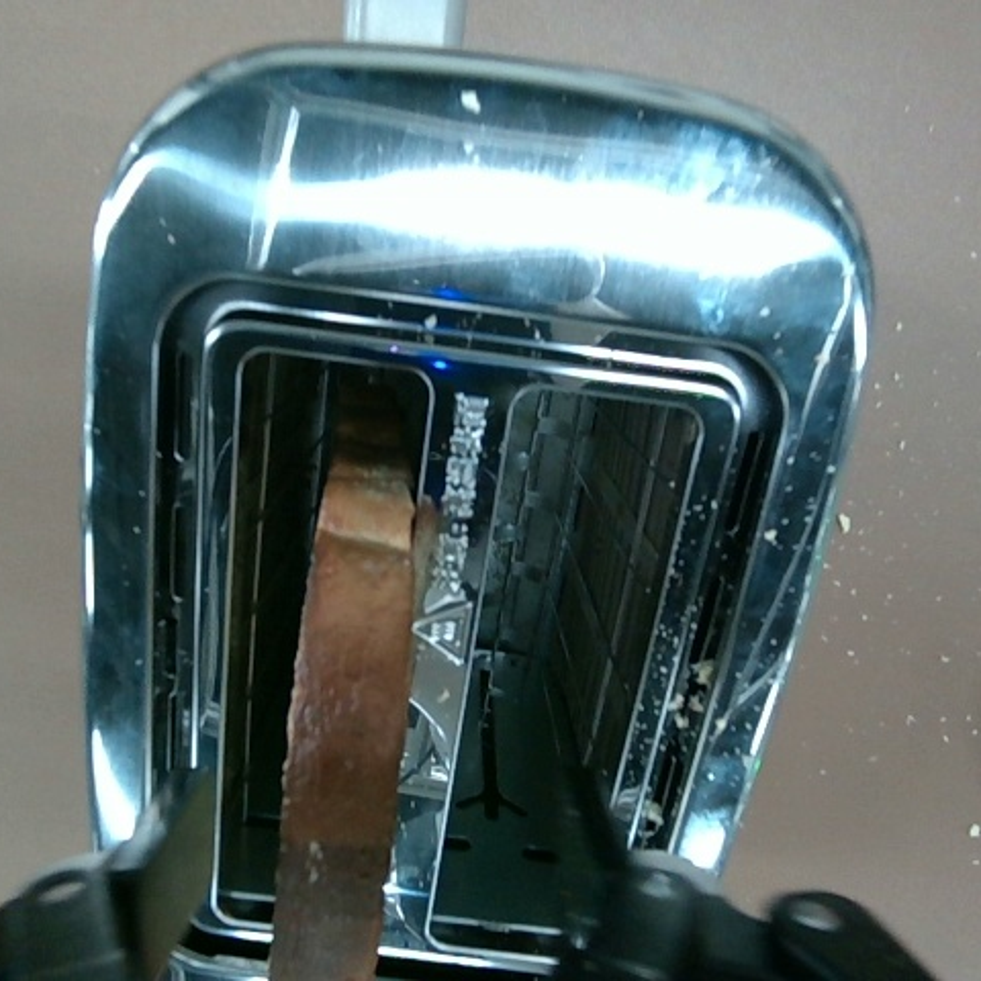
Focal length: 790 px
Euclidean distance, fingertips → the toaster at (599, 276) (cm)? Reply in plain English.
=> Measured from the fingertips, the toaster at (599, 276) is 11.1 cm away.
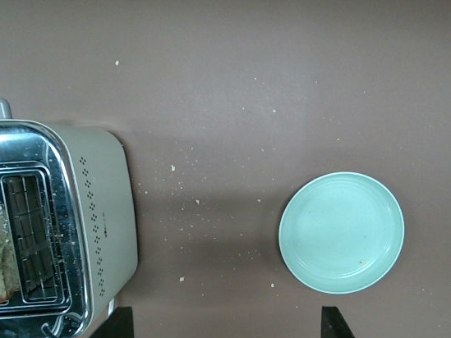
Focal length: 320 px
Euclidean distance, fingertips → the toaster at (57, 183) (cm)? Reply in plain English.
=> Measured from the fingertips, the toaster at (57, 183) is 25.2 cm away.
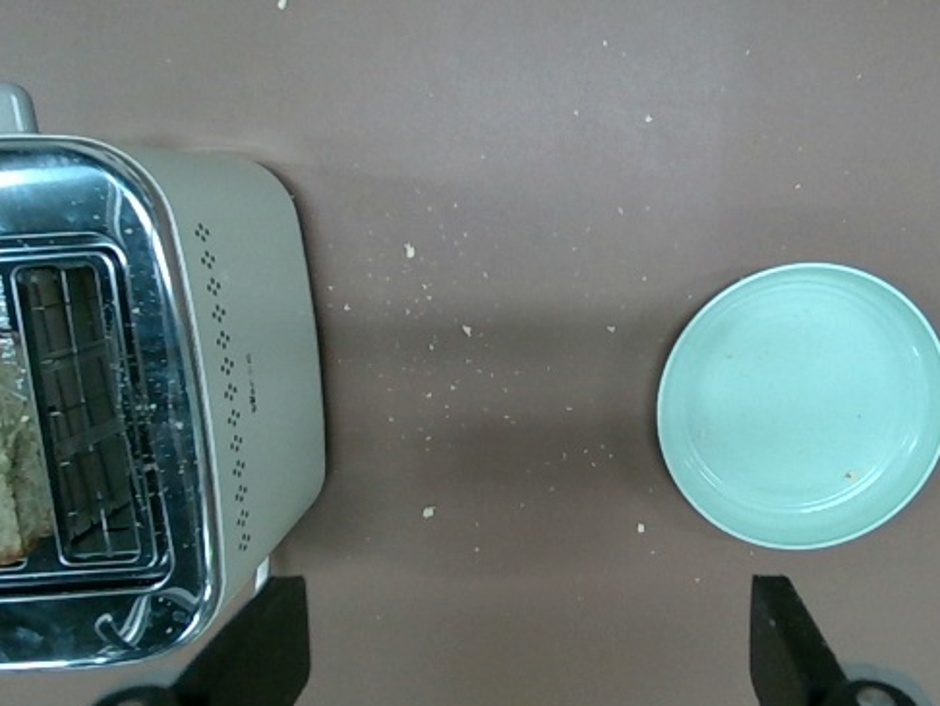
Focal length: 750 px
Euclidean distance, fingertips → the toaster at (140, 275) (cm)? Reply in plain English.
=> Measured from the fingertips, the toaster at (140, 275) is 25.1 cm away.
